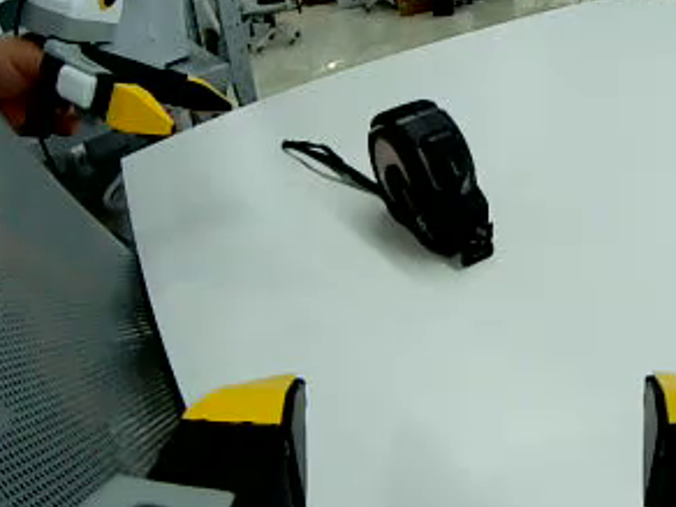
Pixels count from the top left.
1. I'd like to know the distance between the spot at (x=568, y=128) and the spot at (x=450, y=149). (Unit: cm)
20.4
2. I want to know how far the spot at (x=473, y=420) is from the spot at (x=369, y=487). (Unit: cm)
5.7
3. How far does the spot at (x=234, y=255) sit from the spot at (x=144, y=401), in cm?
13.3
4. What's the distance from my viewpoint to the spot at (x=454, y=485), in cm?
19.0
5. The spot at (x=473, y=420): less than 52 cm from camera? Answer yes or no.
yes
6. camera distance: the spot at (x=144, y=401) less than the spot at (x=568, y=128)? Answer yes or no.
yes
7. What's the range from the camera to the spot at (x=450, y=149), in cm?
28.3
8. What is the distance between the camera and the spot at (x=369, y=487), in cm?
20.1
